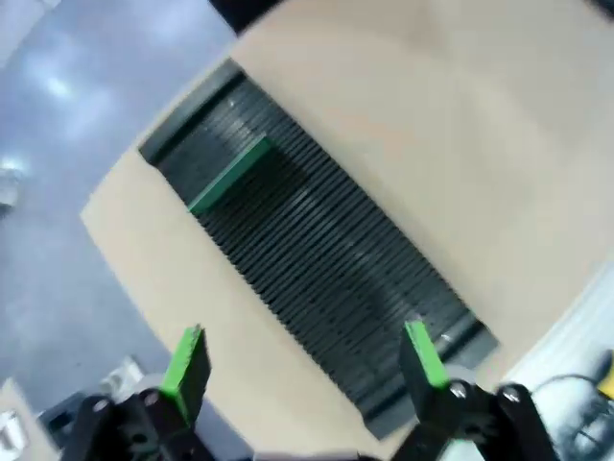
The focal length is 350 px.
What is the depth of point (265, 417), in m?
0.41
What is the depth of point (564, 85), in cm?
37.2
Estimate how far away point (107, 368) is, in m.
1.34
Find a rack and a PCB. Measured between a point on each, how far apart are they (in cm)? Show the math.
Rack: pixel (326, 279), depth: about 39.5 cm
PCB: pixel (230, 172), depth: about 37.4 cm
Gap in the image plane: about 16.0 cm
Depth gap = 39.5 - 37.4 = 2.1 cm
Straight-line distance = sqrt(gap in the image plane^2 + depth gap^2) = sqrt(16.0^2 + 2.1^2) = 16.1 cm
